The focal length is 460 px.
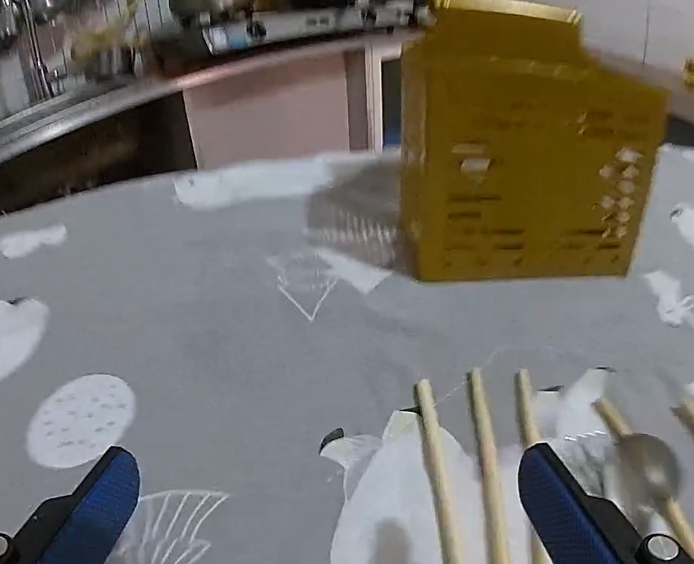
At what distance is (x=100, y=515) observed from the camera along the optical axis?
81 millimetres

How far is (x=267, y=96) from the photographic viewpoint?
1141 mm

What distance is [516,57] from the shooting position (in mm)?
267

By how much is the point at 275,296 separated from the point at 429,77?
0.15m

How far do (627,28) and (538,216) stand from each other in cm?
175.3

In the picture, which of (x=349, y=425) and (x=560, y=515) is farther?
(x=349, y=425)

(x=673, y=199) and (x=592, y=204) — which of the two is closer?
(x=592, y=204)

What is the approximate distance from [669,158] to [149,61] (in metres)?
1.35

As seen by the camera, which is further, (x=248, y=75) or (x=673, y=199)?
(x=248, y=75)

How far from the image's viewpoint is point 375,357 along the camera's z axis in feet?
0.74

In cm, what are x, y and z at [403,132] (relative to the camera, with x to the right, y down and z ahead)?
(3.6, -9.6, 28.6)

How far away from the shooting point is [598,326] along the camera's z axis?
237 millimetres

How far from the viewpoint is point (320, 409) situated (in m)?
0.20

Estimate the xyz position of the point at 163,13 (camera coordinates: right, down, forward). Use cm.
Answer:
(-59.4, -91.5, 126.9)

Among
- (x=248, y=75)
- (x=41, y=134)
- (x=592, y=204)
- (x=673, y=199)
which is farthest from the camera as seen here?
(x=248, y=75)

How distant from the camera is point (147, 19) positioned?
4.073ft

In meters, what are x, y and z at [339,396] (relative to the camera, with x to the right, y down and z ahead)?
(-0.003, 0.052, 0.207)

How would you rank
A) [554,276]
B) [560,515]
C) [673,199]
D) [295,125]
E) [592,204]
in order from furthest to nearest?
1. [295,125]
2. [673,199]
3. [554,276]
4. [592,204]
5. [560,515]

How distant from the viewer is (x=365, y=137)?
4.701ft

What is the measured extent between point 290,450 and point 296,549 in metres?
0.04

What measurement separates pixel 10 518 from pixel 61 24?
4.660ft

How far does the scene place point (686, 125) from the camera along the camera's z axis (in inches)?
38.02

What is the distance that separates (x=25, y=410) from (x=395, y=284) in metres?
0.22
